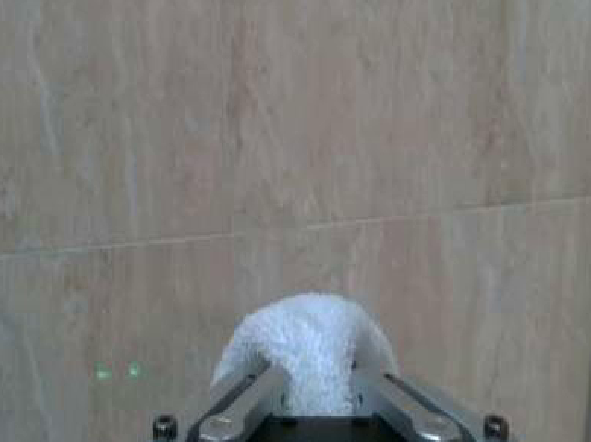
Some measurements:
* **the spot at 34,236 depth value:** 30 cm
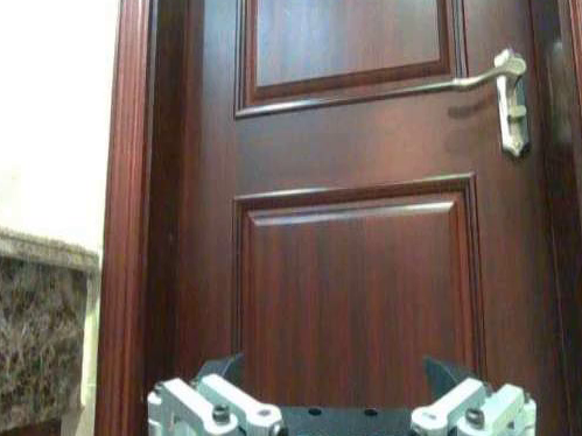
* **the spot at 345,370 depth value:** 64 cm
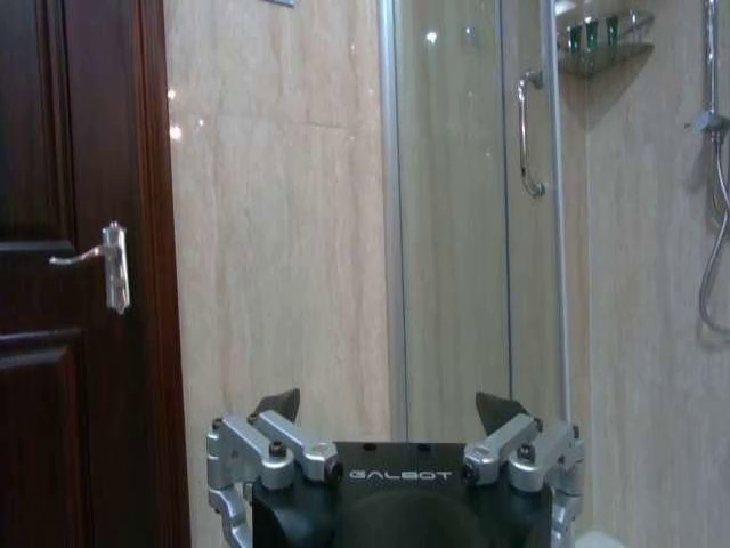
* **the spot at 110,404 depth value:** 78 cm
